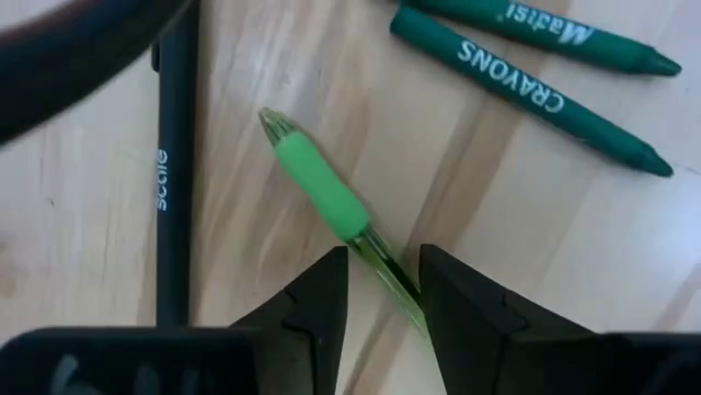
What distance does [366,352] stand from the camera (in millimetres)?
121

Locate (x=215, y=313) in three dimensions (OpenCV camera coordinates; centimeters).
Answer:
(-4.8, 3.9, 12.3)

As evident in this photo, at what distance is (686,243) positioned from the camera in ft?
0.364

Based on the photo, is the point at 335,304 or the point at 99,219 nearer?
the point at 335,304

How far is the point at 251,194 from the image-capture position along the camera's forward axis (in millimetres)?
112

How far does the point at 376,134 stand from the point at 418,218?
0.030 m

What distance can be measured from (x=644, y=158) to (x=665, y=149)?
1.3cm

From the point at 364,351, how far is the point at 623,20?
0.127 m

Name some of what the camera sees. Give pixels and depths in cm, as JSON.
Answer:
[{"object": "green pen", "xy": [323, 191], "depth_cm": 10.2}, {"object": "black pen", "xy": [176, 187], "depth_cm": 11.0}]

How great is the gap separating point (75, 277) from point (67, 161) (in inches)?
1.62

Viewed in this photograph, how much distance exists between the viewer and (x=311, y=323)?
6.2cm

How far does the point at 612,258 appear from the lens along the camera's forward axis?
4.46 inches

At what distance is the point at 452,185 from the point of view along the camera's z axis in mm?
111

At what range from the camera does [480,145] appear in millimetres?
108

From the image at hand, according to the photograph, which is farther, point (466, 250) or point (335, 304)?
point (466, 250)

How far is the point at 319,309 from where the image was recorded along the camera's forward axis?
0.218 ft

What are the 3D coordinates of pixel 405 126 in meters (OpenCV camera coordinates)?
(0.016, -0.023, 0.108)

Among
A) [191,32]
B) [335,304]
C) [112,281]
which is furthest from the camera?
[112,281]
